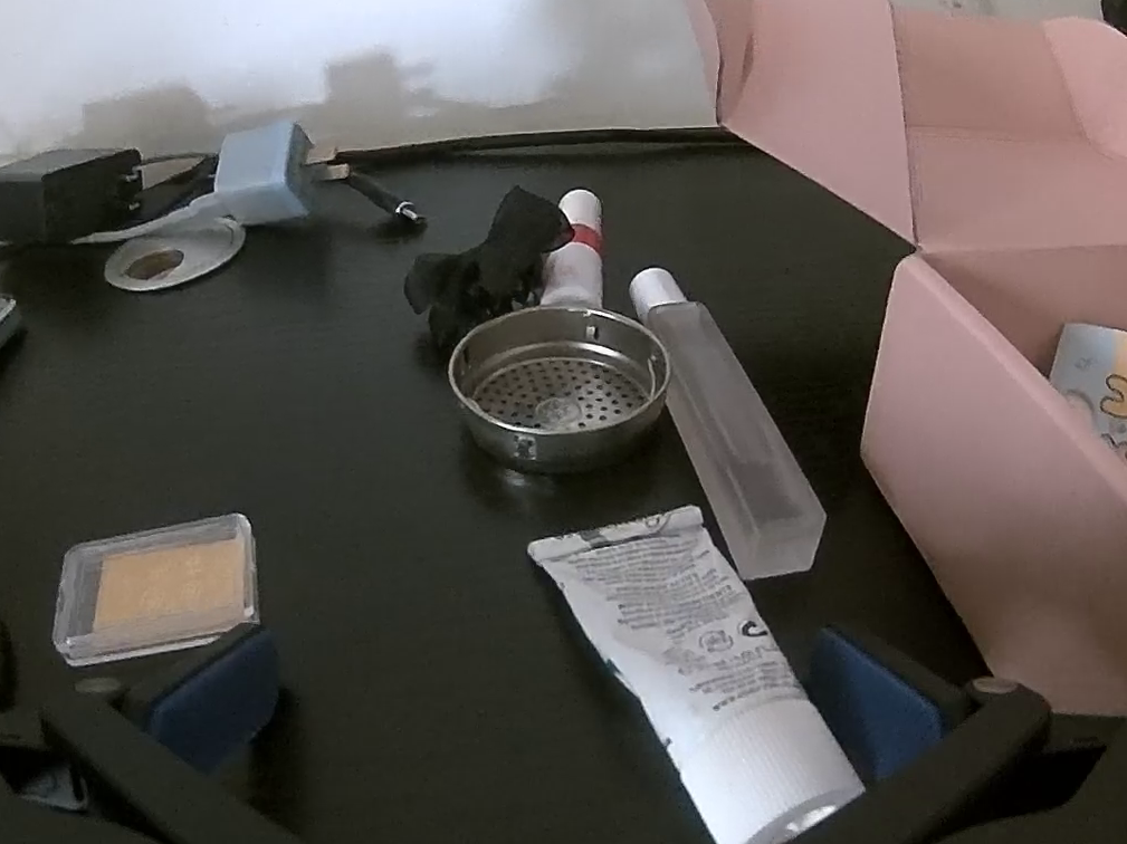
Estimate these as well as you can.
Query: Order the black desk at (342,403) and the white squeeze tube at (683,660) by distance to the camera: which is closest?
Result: the white squeeze tube
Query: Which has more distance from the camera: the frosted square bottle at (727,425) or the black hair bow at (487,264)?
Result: the black hair bow
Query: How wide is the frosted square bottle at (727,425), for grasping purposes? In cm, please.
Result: 2.1 cm
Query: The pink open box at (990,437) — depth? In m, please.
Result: 0.141 m
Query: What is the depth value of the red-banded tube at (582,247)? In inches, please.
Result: 10.0 in
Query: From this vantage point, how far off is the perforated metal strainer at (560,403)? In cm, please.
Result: 21.7 cm
